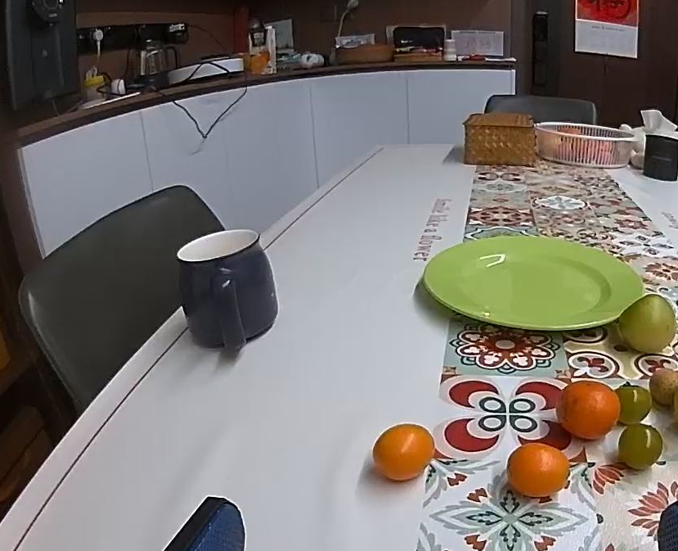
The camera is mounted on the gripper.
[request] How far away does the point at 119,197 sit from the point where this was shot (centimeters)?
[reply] ~111.1 centimeters
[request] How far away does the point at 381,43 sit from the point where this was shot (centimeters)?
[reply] ~227.8 centimeters
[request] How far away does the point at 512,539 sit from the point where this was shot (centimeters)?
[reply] ~22.4 centimeters
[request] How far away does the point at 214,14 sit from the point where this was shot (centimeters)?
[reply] ~208.5 centimeters
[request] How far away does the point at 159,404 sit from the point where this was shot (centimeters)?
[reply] ~38.6 centimeters
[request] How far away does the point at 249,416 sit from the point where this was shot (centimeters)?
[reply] ~35.5 centimeters
